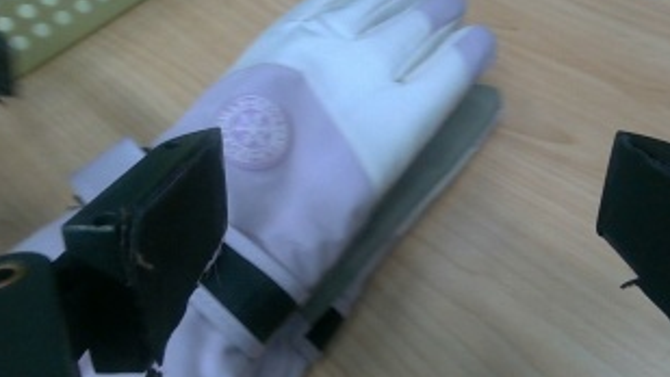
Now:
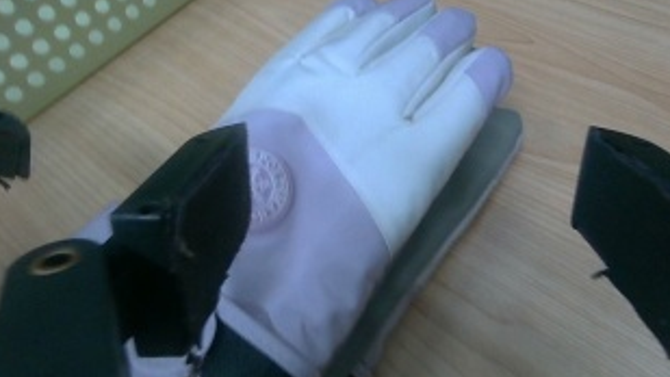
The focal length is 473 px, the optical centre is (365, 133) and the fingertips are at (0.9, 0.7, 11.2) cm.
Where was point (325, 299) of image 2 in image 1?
[315, 231]
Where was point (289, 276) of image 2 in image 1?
[282, 212]
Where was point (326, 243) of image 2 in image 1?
[318, 184]
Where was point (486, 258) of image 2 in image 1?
[460, 217]
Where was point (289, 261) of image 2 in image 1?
[283, 199]
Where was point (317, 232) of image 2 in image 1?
[311, 174]
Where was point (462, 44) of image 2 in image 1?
[453, 21]
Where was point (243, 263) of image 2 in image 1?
[243, 196]
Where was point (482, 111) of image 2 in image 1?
[466, 80]
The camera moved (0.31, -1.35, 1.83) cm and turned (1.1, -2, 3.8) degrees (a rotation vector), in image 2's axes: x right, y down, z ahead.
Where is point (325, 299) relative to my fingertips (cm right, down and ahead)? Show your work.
Match in image 1: (315, 231)
Lens distortion: small
Corrected for the turn = (315, 231) rotated by (-1.1, 2, -3.8) degrees = (338, 243)
Shift in y = 243 − 299 = -56 px
Pixels from centre = 243 − 133 = 110 px
Depth = (focal length × move down − pixels from centre × move ahead) / shift = (473 × (-1.35) − 110 × 1.83) / (-56) = (-638.55 − 201.3) / (-56) = -839.85 / (-56) = 15.0 cm
Right of the camera = (x − centre x) × depth / focal length = (325 − 365) × 15.0 / 473 = -1.3 cm
Down from the camera = (y − centre y) × depth / focal length = (299 − 133) × 15.0 / 473 = 5.3 cm
Offset = (right, down, depth) − fingertips = (-1.3, 5.3, 15.0) − (0.9, 0.7, 11.2) = (-2.2, 4.6, 3.8) cm
Between the fingers? no
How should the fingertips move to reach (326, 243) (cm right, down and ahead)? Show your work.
Match in image 1: (318, 184)
Lens distortion: small
Corrected for the turn = (318, 184) rotated by (-1.1, 2, -3.8) degrees = (338, 196)
Shift in y = 196 − 243 = -47 px
Pixels from centre = 196 − 133 = 63 px
Depth = (focal length × move down − pixels from centre × move ahead) / shift = (473 × (-1.35) − 63 × 1.83) / (-47) = (-638.55 − 115.29) / (-47) = -753.84 / (-47) = 16.0 cm
Right of the camera = (x − centre x) × depth / focal length = (326 − 365) × 16.0 / 473 = -1.3 cm
Down from the camera = (y − centre y) × depth / focal length = (243 − 133) × 16.0 / 473 = 3.7 cm
Offset = (right, down, depth) − fingertips = (-1.3, 3.7, 16.0) − (0.9, 0.7, 11.2) = (-2.2, 3.0, 4.8) cm
Between the fingers? no
